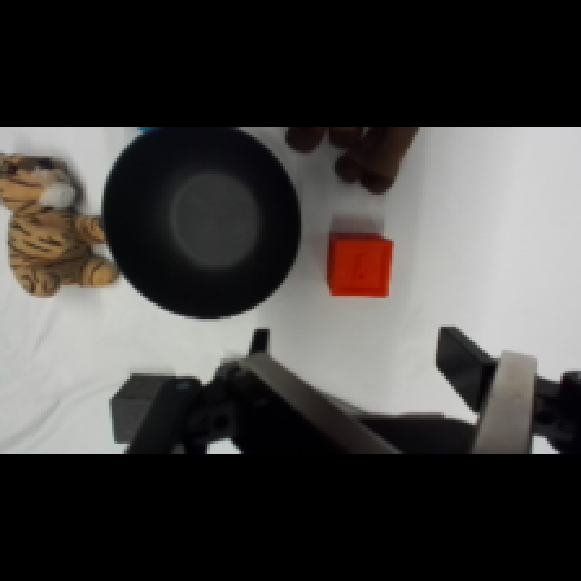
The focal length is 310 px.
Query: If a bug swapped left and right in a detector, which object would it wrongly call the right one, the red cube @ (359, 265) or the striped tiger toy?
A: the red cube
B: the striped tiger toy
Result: B
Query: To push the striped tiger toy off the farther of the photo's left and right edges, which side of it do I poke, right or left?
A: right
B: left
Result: B
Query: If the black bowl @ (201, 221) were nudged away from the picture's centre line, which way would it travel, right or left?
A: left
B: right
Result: A
